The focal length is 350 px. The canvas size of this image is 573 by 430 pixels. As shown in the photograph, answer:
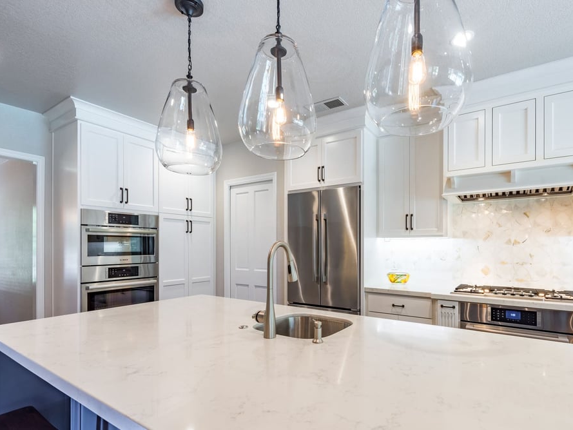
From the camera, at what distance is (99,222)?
3.19m

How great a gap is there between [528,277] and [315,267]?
1783 millimetres

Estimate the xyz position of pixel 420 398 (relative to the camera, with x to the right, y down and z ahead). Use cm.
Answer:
(33, 45, 85)

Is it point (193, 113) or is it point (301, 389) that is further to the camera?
point (193, 113)

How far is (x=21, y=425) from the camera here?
1.28 metres

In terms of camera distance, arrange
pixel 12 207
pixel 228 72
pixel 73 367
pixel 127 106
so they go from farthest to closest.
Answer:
pixel 12 207, pixel 127 106, pixel 228 72, pixel 73 367

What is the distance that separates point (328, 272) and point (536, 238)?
5.71 ft

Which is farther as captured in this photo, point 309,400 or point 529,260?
point 529,260

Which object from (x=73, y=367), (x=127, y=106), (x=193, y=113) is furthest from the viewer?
(x=127, y=106)

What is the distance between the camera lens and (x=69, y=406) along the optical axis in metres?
1.30

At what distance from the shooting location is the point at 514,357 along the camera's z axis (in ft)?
3.71

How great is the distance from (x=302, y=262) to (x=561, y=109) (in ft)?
7.78

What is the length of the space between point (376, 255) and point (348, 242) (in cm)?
38

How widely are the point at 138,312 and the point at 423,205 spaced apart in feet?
7.81

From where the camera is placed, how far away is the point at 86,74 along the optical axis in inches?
103

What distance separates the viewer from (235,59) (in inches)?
94.4

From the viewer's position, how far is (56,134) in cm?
335

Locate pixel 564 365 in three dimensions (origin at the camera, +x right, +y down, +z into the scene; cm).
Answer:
(86, 47, 105)

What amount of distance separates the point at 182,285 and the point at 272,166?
1.67 m

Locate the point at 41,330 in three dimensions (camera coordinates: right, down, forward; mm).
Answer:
(-1102, 520, 1618)

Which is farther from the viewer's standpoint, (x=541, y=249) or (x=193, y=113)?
(x=541, y=249)

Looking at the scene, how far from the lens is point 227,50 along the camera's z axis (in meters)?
2.29

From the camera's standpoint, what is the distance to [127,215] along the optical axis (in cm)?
346
